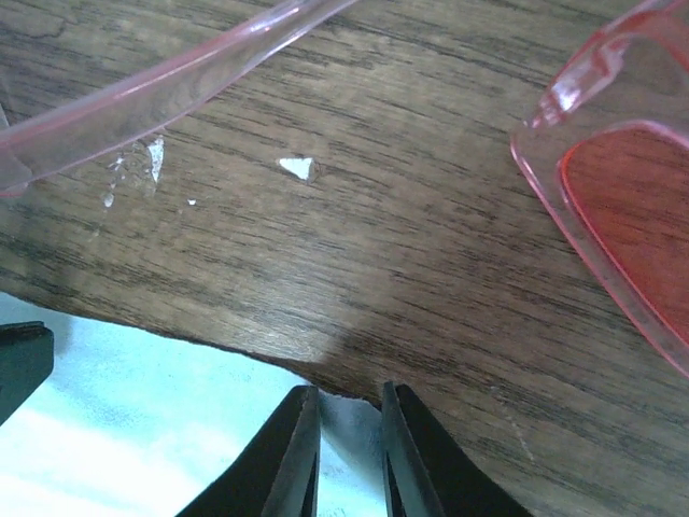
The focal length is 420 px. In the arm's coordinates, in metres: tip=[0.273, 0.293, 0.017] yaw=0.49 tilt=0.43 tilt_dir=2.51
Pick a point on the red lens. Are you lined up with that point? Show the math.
Red lens: at (635, 215)
Spot straight below the gripper: (352, 404)
Gap right in the image ~ 0.058 m
Gap up in the image ~ 0.044 m
Image right, in the arm's axes = (cos(yaw), sin(yaw)) = (cos(0.49), sin(0.49)) = (0.882, 0.471)
Image up, in the arm's axes = (-sin(yaw), cos(yaw)) = (-0.471, 0.882)
Move = gap right * image right + gap up * image up = 0.058 * (0.882, 0.471) + 0.044 * (-0.471, 0.882) = (0.030, 0.066) m
Target = tip + move = (0.273, 0.293) + (0.030, 0.066) = (0.303, 0.359) m
Length of the move = sqrt(0.030**2 + 0.066**2) = 0.072 m
Lined up (within 0.02 m)? 0.072 >= 0.02, so no
